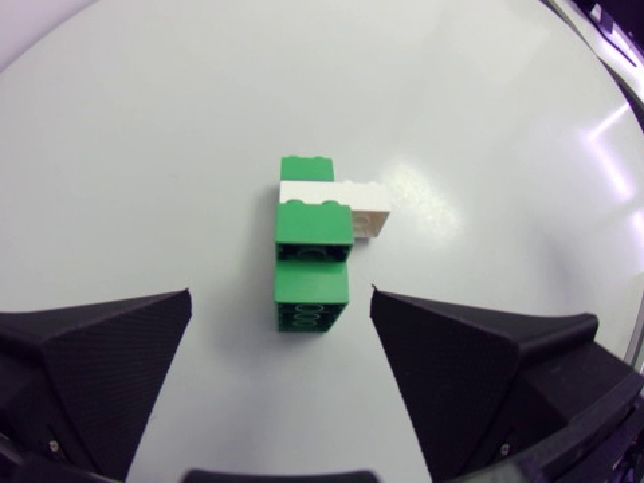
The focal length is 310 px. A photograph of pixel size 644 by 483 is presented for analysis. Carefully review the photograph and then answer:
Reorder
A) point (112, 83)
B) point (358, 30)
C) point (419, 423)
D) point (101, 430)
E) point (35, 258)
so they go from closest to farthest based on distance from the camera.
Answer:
1. point (101, 430)
2. point (419, 423)
3. point (35, 258)
4. point (112, 83)
5. point (358, 30)

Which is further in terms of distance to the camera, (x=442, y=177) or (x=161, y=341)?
(x=442, y=177)

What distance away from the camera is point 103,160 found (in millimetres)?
196

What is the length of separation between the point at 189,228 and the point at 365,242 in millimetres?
118

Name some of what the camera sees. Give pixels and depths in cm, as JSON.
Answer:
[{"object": "duplo", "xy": [313, 248], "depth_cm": 12.3}]

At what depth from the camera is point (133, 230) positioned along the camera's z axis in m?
0.18

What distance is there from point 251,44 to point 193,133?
117mm

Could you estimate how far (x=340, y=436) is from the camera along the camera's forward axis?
0.17m

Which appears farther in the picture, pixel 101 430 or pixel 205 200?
pixel 205 200

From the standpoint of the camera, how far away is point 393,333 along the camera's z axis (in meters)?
0.10

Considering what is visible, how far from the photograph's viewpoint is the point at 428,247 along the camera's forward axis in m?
0.21

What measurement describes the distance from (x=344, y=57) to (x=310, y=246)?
0.22m

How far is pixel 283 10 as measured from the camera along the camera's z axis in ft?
0.88

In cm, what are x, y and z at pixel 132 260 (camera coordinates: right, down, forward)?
(-12.9, 1.6, 18.0)

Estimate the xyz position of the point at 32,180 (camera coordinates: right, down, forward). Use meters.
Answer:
(-0.265, -0.052, 0.183)

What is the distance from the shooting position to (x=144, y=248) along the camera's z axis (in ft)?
0.60

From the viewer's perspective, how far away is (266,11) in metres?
0.26

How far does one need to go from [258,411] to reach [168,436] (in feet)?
0.21
